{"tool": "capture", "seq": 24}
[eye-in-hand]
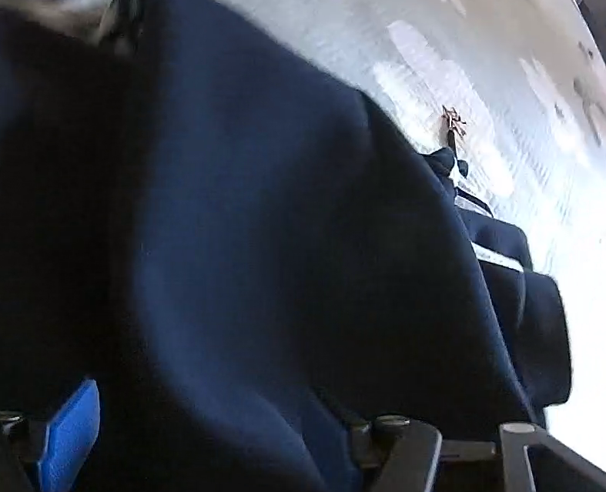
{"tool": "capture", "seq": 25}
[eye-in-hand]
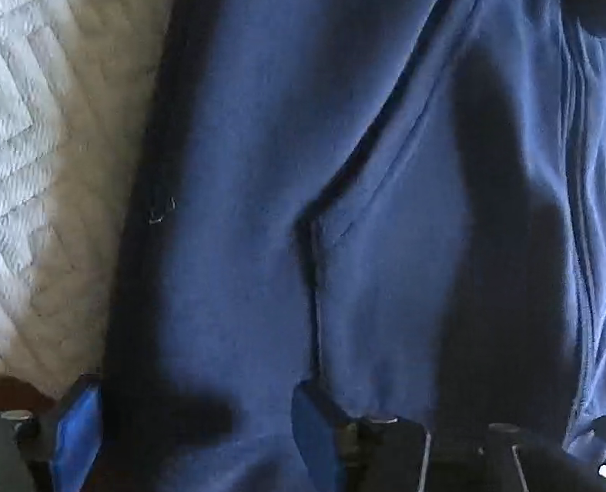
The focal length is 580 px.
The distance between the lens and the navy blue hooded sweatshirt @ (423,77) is 0.207 m.
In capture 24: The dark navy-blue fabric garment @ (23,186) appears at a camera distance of 0.173 m.
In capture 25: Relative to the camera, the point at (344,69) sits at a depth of 0.178 m.
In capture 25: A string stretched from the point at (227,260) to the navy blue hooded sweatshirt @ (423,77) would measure 0.106 m.
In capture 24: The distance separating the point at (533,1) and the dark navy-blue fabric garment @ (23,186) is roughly 1.176 m.
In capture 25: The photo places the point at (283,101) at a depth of 0.165 m.
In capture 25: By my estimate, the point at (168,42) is 0.150 m from the camera.
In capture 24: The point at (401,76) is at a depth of 0.482 m.
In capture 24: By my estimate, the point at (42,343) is 0.158 m from the camera.
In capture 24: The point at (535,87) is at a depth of 0.775 m.
